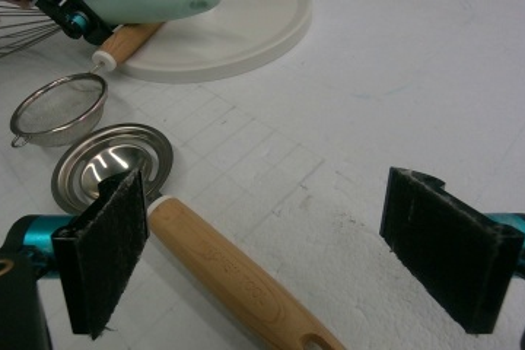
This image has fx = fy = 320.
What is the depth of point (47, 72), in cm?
29.2
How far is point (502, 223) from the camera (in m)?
0.06
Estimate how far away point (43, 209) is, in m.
0.19
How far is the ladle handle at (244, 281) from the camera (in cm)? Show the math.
Real size ≈ 2.2 cm
Endpoints: (223, 303), (259, 267)
Size in the image = √((259 − 223)² + (303 − 267)²) = 51 px
Distance = focal length × real size ÷ size in the image = 320 × 2.2 ÷ 51 = 13.8 cm
